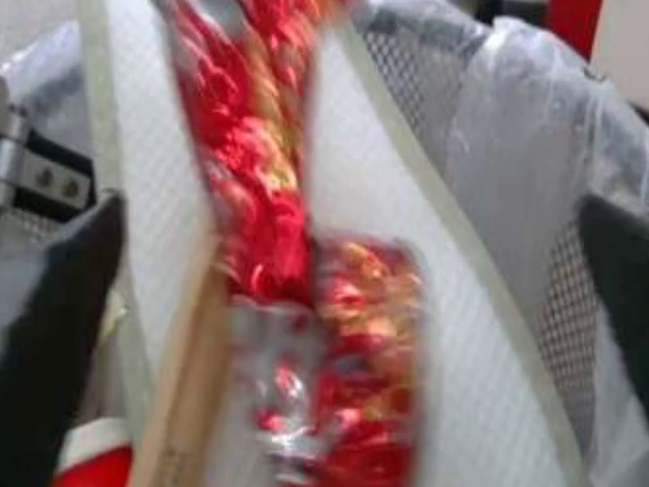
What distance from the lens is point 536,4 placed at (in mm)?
1413

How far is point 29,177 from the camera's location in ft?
0.610

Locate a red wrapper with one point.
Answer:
(264, 89)

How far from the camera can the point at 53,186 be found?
193mm

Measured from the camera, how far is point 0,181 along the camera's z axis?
17.9cm

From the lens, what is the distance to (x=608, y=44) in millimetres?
1072
